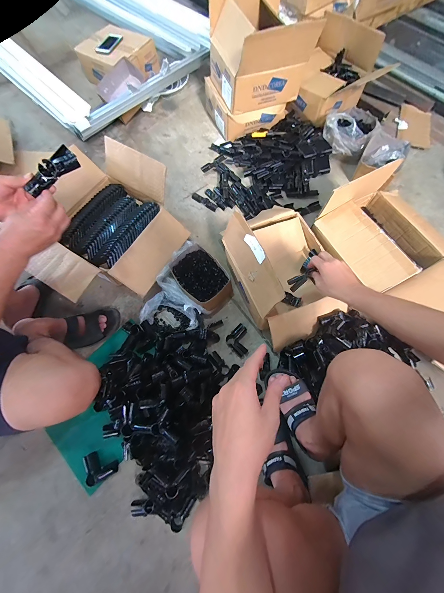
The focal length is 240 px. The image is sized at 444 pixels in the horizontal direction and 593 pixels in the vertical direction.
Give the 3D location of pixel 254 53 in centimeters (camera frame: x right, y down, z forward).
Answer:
(11.3, -83.4, 81.9)

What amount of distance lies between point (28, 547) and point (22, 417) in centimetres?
50.5

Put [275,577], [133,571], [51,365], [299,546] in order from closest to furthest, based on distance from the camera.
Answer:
[275,577] < [299,546] < [51,365] < [133,571]

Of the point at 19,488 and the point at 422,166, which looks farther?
the point at 422,166

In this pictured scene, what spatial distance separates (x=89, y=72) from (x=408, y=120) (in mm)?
1607

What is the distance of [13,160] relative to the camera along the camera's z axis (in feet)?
3.498

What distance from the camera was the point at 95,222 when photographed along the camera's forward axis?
0.871m

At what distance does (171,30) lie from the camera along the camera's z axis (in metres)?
1.225

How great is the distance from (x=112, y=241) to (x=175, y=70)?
882 mm

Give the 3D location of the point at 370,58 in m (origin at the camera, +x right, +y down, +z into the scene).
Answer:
(0.635, -1.019, 1.020)

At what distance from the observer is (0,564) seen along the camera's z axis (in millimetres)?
604

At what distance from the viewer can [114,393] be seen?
679 millimetres

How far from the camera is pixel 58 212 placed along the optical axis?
1.606 feet

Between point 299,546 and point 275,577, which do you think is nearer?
point 275,577

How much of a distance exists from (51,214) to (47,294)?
490 mm

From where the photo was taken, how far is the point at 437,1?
1.432 m

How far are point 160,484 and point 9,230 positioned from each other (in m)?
0.660

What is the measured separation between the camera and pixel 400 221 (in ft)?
2.648

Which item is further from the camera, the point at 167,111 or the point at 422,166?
the point at 167,111

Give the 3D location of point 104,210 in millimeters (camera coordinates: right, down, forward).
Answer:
(-439, -322, 892)

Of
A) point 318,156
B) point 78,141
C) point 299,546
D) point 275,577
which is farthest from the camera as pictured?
point 78,141

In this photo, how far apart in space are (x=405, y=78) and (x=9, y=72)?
1.853m

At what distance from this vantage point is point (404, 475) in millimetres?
347
